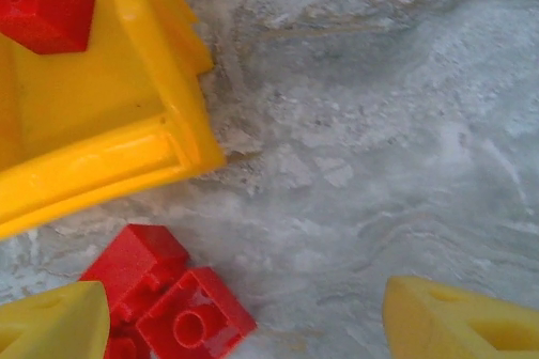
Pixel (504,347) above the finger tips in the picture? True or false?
false

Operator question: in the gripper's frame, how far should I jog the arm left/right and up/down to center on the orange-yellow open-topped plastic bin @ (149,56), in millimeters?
30 millimeters to the left, 40 millimeters up

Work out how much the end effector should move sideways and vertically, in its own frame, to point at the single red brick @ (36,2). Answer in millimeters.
94 millimeters to the left, 49 millimeters up

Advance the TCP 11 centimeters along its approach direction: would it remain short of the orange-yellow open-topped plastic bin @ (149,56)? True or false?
false

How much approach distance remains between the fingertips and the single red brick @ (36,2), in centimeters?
12.9 centimeters

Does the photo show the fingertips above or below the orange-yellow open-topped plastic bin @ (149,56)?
below

